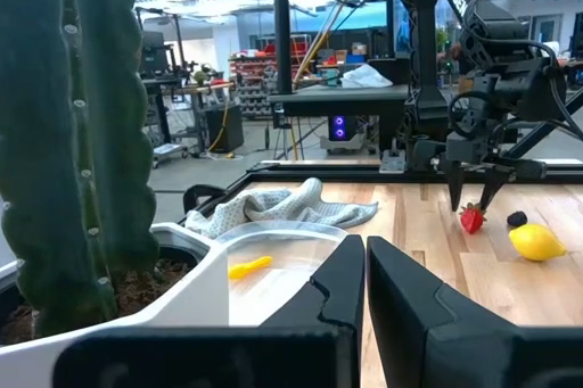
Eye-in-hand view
If a printed copy of the photo were rotated by 180 degrees once, where would the red toy strawberry at (x=473, y=219) be, right or left?
1) right
2) left
2
Suppose a robot drags the yellow lemon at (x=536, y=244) a little to the left. Relative to the image, is that toward the centre or away from the centre?
1) away from the centre
2) toward the centre
2
